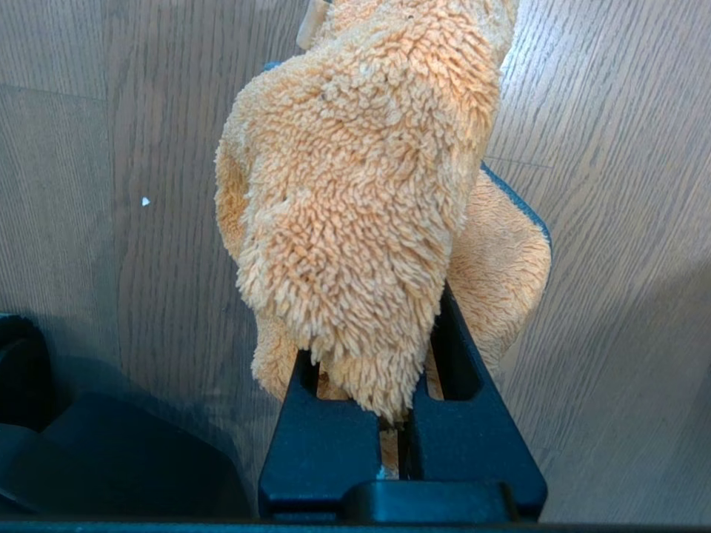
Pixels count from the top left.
- which one is more distant the point at (599, 460) or the point at (652, 295)
- The point at (599, 460) is further.
- which one is more distant the point at (663, 323) or the point at (172, 35)
- The point at (663, 323) is further.
- which one is more distant the point at (598, 252) or the point at (214, 41)
- The point at (598, 252) is further.
- Checking: how far is the point at (664, 412) from my camera right now?
- 497 mm from the camera.
- What is the distance between the point at (214, 41) and the point at (598, 252), measured point to point?
- It's about 372 mm.
- Please give distance of the point at (663, 323) from the point at (172, 35).
- 502 mm
